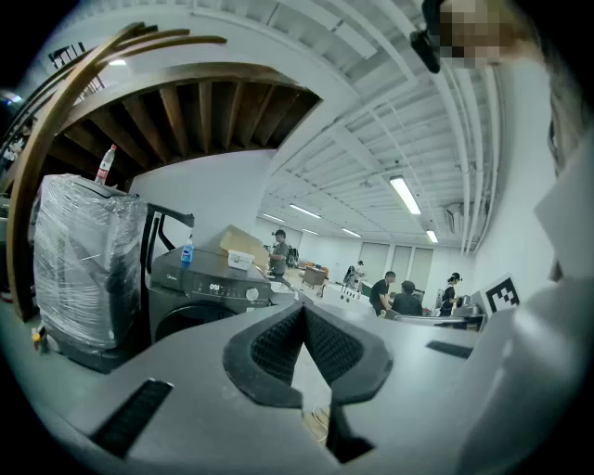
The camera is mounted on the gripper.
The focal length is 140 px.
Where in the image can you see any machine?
(200, 297)
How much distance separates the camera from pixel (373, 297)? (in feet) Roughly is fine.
8 ft
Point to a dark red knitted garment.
This image doesn't seem to have a dark red knitted garment in it.
